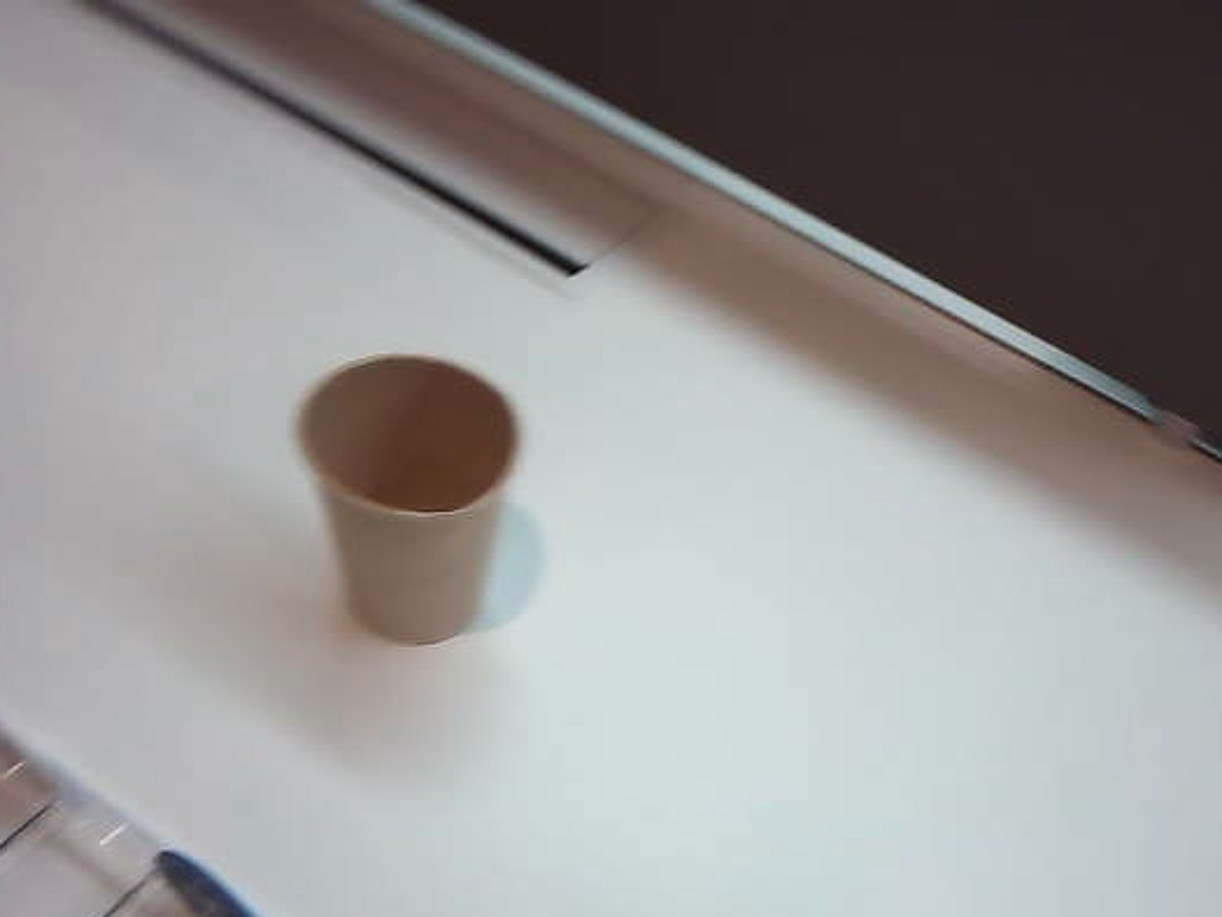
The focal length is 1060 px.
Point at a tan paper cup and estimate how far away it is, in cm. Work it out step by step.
Location: (406, 436)
Edges: (384, 358), (466, 625)
Size in pixels = √((466 − 384)² + (625 − 358)²) = 279 px
Real size ≈ 10.5 cm
Depth = focal length × real size / size in pixels = 1060 × 10.5 / 279 = 39.9 cm
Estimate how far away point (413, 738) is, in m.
0.386
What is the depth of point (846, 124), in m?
0.573
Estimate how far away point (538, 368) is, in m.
0.527
